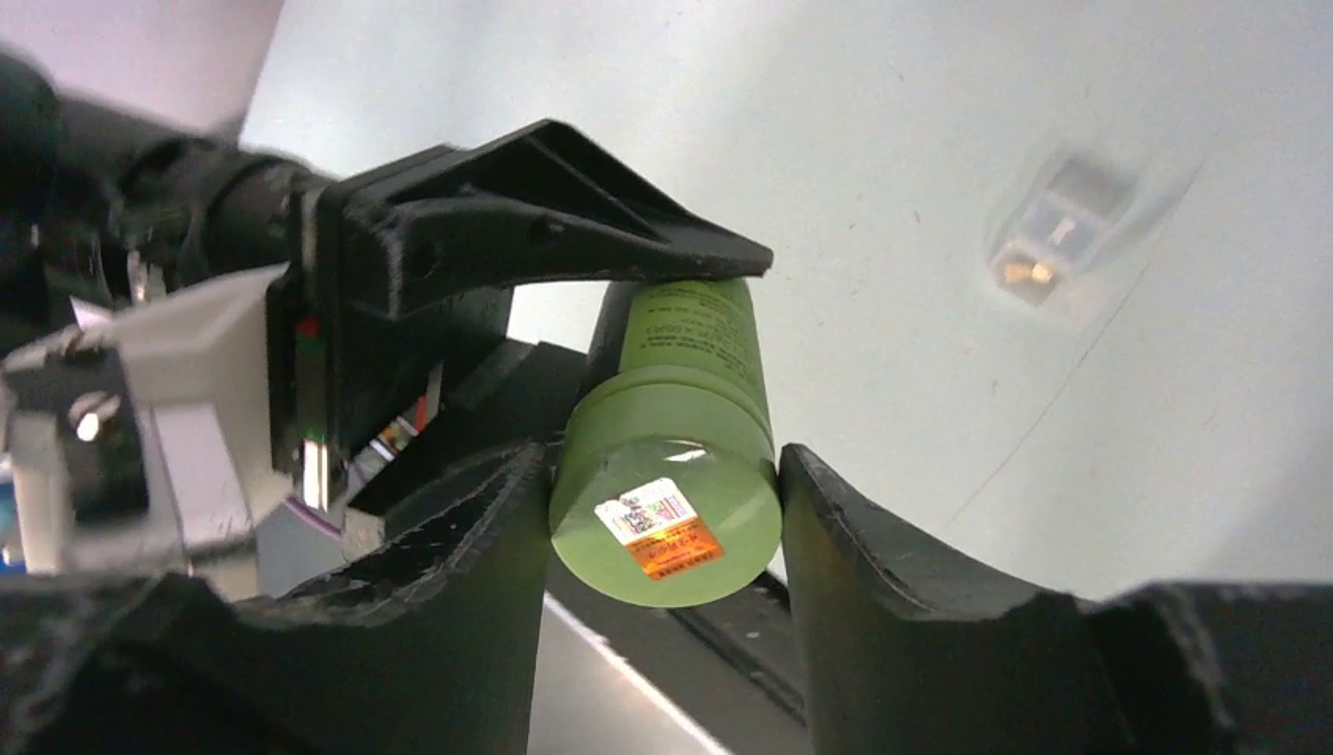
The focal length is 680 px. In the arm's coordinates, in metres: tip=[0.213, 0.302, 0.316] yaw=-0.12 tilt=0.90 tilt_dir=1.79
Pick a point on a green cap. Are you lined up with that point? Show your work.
Green cap: pixel (629, 456)
Where the gripper would land if lowered straight down: (669, 458)
Gap right in the image ~ 0.001 m
Gap up in the image ~ 0.004 m
Image right, in the arm's axes = (cos(yaw), sin(yaw)) = (cos(-0.12), sin(-0.12)) = (0.993, -0.120)
Image up, in the arm's axes = (-sin(yaw), cos(yaw)) = (0.120, 0.993)
Move = gap right * image right + gap up * image up = 0.001 * (0.993, -0.120) + 0.004 * (0.120, 0.993) = (0.001, 0.004) m
New position = tip + move = (0.213, 0.302) + (0.001, 0.004) = (0.214, 0.306) m
Distance to move = sqrt(0.001**2 + 0.004**2) = 0.004 m
Lined up (within 0.02 m)? 0.004 < 0.02, so yes
